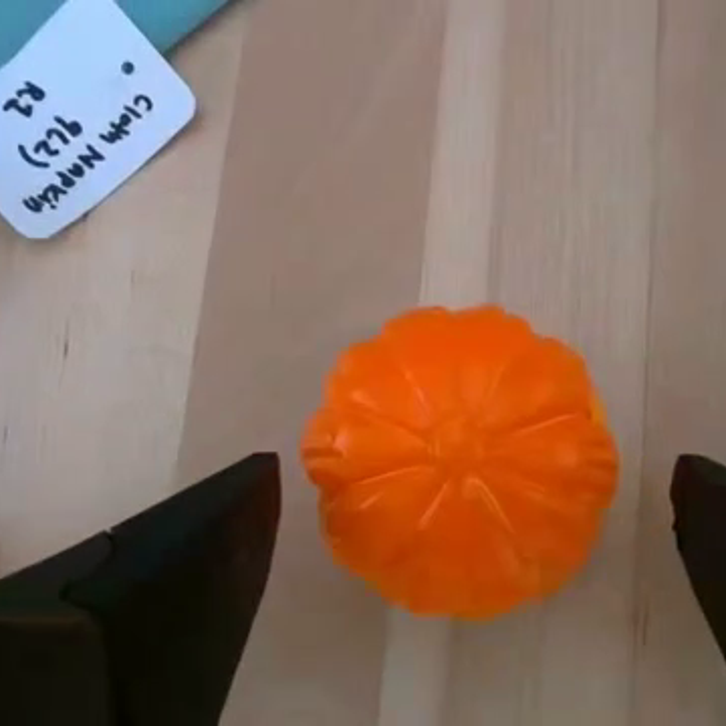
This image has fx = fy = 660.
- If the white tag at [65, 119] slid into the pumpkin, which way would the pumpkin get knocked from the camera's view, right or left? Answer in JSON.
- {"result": "right"}
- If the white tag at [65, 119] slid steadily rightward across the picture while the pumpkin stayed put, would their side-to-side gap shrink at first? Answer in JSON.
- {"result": "yes"}
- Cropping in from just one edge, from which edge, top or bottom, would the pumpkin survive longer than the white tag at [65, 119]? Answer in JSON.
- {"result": "top"}
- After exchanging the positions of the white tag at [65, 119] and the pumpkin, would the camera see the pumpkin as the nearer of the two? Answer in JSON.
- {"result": "no"}
